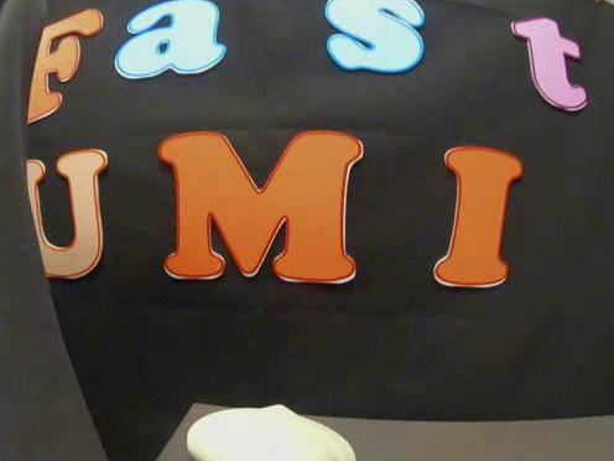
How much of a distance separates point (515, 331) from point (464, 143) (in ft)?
1.577

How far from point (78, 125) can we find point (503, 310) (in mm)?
1032

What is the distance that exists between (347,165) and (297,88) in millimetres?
200

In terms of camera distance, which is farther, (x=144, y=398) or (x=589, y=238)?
(x=144, y=398)

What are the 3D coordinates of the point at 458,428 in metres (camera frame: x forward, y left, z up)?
(0.302, -0.141, -0.192)

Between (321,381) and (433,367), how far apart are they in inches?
10.20

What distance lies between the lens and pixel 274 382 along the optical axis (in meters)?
0.842

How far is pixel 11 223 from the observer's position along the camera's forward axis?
158mm

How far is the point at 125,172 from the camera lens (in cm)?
78.3

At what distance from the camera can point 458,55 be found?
741mm

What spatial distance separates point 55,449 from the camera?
16.5cm

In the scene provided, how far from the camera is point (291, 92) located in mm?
756

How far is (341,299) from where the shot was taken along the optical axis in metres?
0.812

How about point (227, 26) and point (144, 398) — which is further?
point (144, 398)

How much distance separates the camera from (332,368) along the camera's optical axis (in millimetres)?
833

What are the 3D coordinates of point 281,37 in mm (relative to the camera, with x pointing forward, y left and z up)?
(743, 42, 459)

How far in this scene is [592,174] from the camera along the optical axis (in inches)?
29.79

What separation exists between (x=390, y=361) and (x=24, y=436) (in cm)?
78.7

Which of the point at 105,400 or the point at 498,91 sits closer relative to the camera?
the point at 498,91

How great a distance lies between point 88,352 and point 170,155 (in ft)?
1.877

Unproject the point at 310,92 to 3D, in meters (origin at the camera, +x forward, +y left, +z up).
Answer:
(0.756, -0.010, 0.314)
